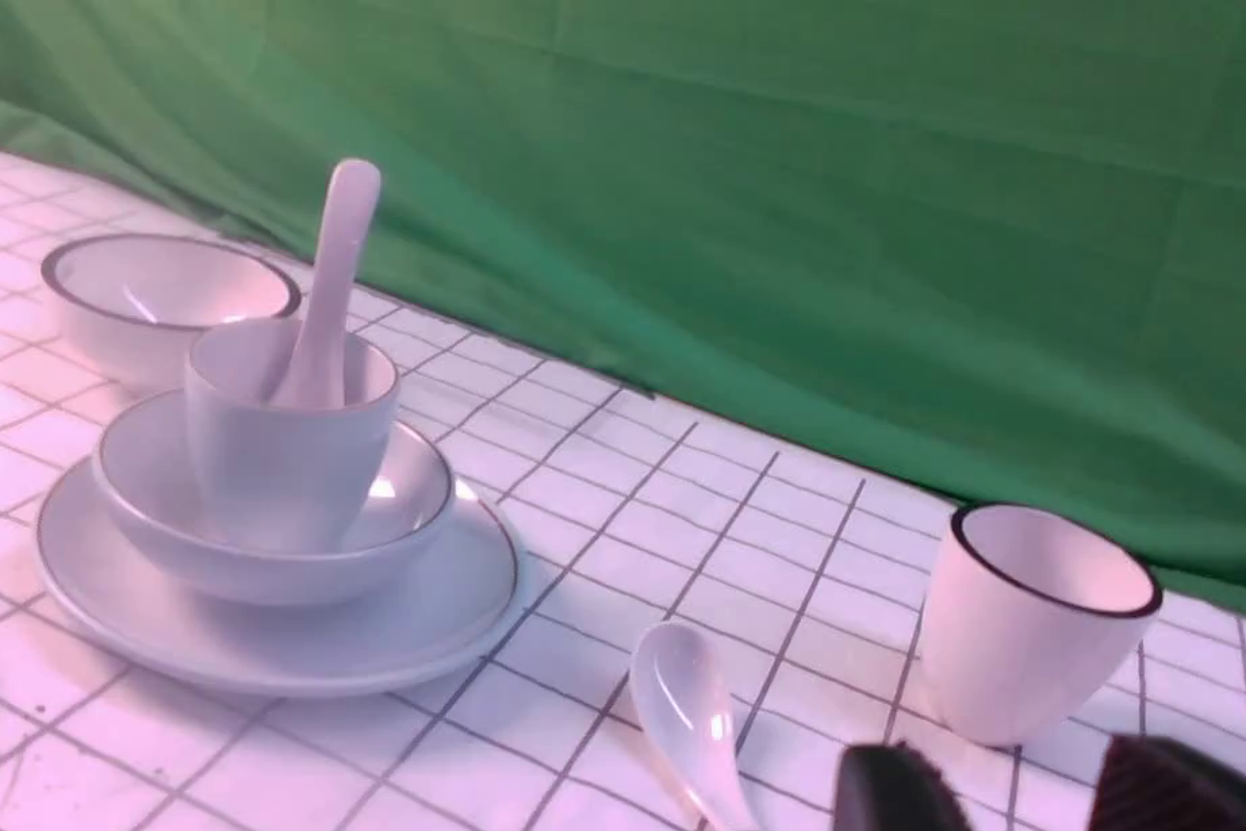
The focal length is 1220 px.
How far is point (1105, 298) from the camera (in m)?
0.608
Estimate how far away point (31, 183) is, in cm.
78.4
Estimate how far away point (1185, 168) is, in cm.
57.5
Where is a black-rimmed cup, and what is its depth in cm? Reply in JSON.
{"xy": [1034, 623], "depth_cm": 43.4}
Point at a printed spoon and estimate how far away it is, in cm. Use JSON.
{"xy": [704, 746], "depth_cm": 43.2}
